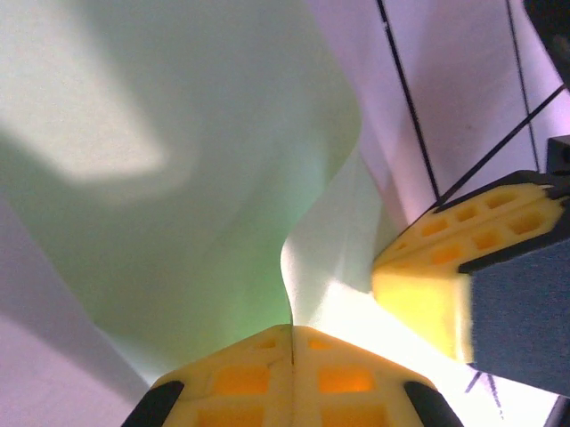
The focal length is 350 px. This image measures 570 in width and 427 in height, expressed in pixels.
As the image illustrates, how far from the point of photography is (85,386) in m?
0.083

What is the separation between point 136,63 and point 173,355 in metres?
0.076

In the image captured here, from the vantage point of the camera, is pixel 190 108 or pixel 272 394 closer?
pixel 272 394

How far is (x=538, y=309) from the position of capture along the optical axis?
3.86 inches

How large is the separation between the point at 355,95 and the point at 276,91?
0.112 feet

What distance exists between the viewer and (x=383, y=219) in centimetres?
13.8

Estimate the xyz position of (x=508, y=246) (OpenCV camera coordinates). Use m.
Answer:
(0.065, 0.009, 0.100)

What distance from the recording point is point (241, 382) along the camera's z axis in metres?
0.073

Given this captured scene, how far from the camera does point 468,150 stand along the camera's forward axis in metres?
0.170

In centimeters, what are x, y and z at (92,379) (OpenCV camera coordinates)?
(-4.6, 3.9, 8.4)

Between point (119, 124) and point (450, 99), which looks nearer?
point (119, 124)

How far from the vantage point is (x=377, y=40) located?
0.430 feet

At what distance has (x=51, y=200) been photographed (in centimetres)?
7.7

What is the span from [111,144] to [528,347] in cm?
12.8

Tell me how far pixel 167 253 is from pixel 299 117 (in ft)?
0.192

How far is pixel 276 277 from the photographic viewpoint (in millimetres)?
112

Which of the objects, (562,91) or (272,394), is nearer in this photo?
(272,394)

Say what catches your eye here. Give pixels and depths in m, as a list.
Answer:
- paper (177, 178): 0.093 m
